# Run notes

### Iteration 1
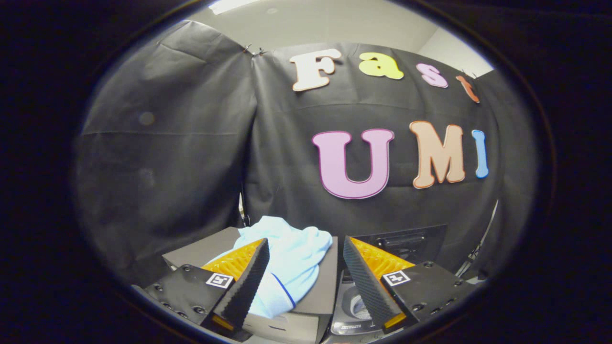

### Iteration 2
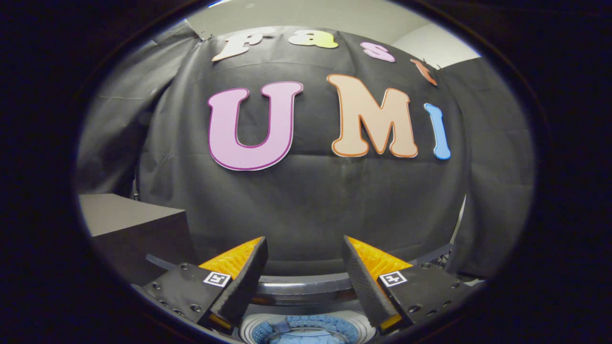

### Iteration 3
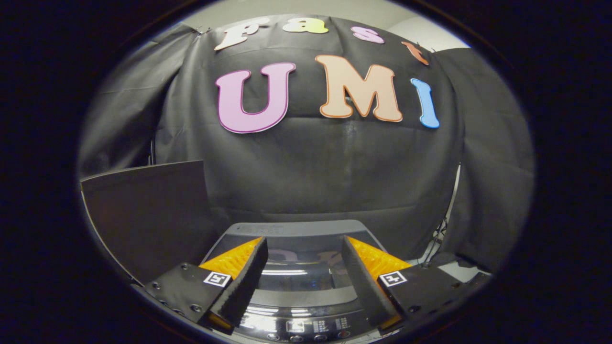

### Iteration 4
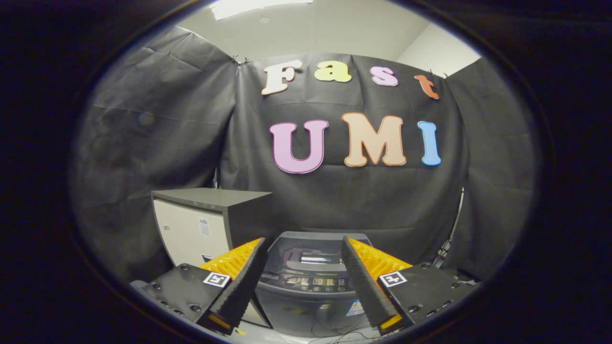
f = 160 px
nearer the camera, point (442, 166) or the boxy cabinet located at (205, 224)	boxy cabinet located at (205, 224)
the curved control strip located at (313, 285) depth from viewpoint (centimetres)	31
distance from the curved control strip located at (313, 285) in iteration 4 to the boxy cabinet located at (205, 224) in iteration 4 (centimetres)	32
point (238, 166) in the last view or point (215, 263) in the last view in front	point (215, 263) in the last view
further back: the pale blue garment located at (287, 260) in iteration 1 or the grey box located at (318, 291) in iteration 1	pale blue garment
